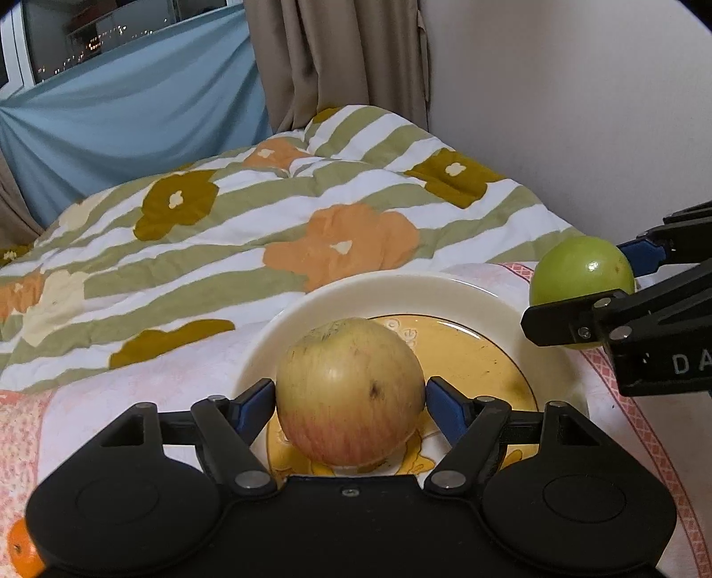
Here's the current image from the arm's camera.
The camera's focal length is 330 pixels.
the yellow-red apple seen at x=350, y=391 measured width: 6 centimetres
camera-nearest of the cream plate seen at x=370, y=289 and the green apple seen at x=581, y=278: The green apple
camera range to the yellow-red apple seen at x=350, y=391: 12 centimetres
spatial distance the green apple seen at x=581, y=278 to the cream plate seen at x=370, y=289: 14 centimetres
